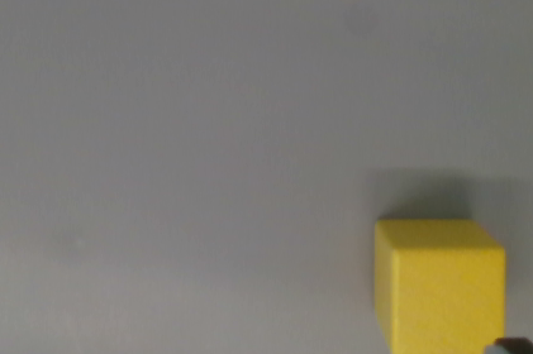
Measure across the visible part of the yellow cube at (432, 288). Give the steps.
Real span ≈ 5.4 cm
Edges: (375, 288), (504, 288)
Span in pixels = 504 - 375 = 129 px
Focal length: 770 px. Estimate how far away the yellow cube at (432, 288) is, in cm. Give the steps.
Distance = focal length * real span / span in pixels = 770 * 5.4 / 129 = 32.2 cm
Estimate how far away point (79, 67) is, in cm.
33.8
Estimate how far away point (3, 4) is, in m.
0.336
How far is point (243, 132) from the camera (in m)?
0.341
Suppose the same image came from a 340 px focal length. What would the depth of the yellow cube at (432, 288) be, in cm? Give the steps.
Distance = focal length * real span / span in pixels = 340 * 5.4 / 129 = 14.2 cm
